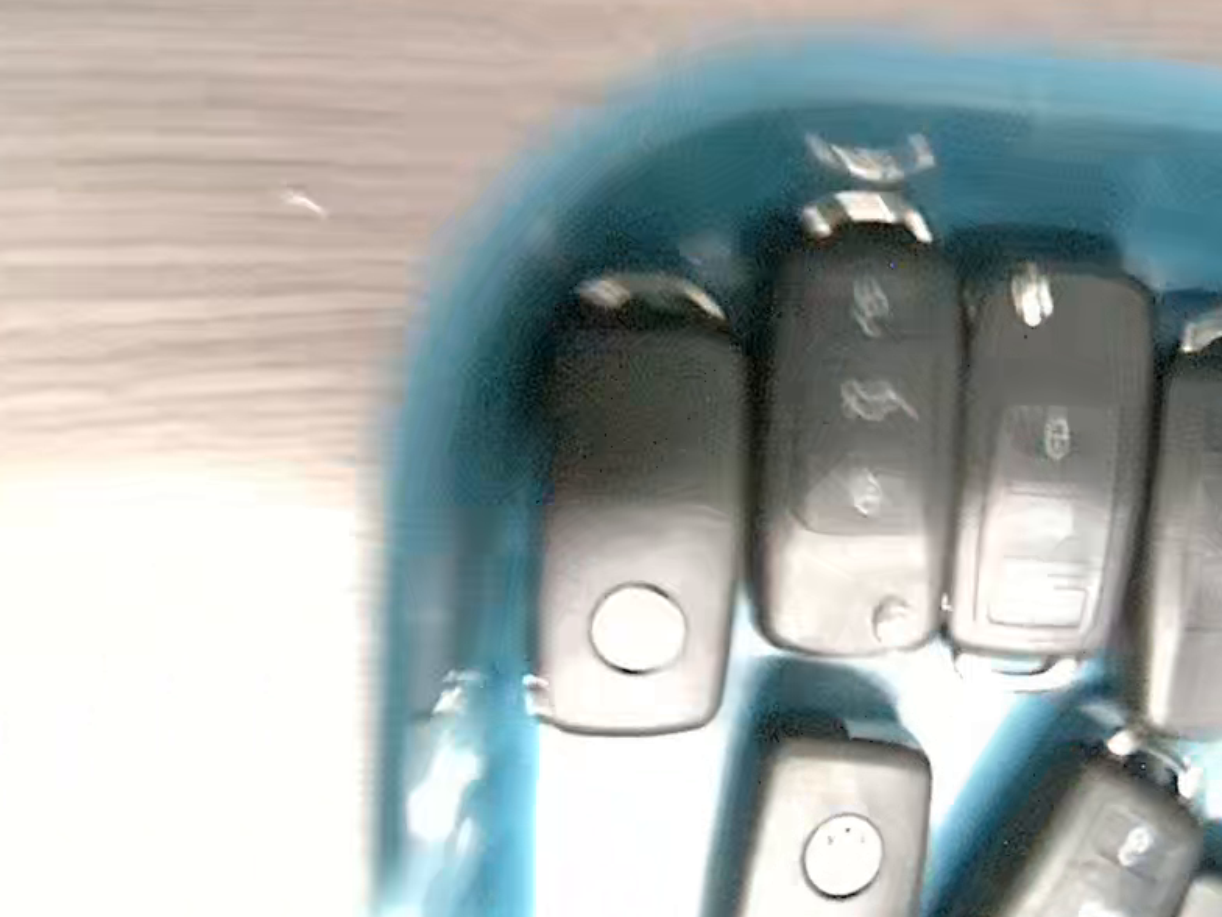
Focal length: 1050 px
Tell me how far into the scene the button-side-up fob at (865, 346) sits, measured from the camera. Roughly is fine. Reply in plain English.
Depth: 0.16m.

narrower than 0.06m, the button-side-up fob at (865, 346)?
yes

